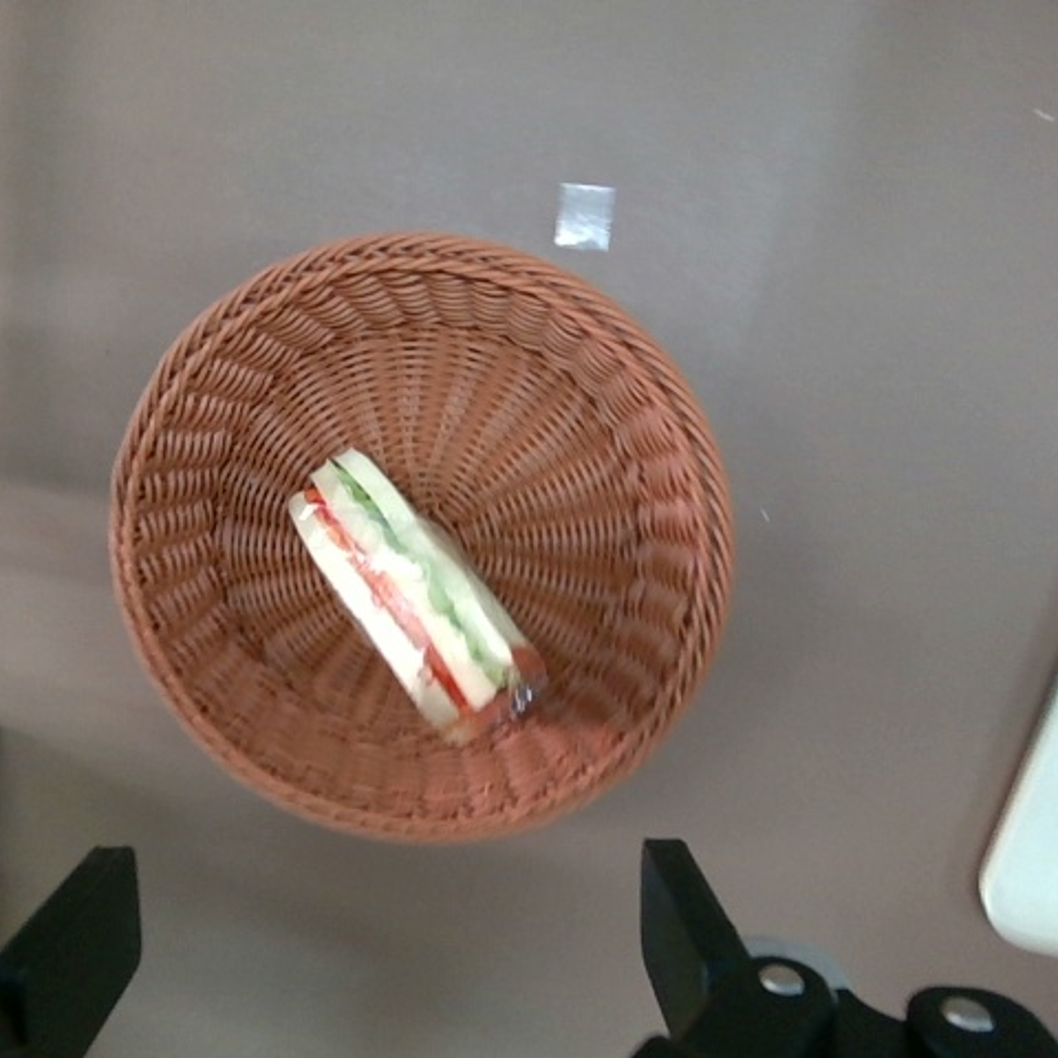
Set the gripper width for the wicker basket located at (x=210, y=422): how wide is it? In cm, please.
Close to 29.4cm.
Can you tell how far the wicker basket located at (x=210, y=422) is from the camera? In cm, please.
About 42.2cm.
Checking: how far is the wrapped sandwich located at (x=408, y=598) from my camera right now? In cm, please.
About 37.5cm from the camera.
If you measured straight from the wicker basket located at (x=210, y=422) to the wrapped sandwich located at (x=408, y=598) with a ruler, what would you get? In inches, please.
5.5in or so.
